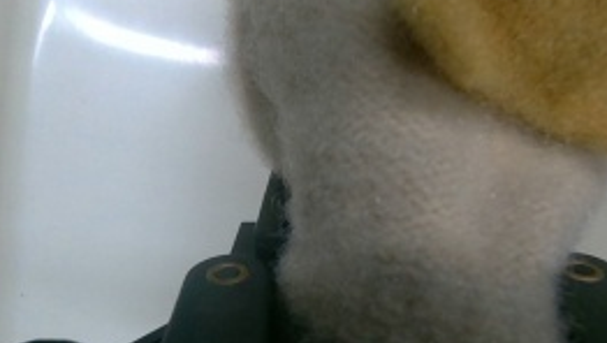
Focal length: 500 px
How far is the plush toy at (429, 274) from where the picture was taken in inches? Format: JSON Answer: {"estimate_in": 2.4}
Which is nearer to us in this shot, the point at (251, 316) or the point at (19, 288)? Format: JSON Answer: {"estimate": "point at (251, 316)"}
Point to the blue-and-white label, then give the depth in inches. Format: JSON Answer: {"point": null, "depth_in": null}
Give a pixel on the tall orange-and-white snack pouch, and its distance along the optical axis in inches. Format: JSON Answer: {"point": null, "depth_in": null}
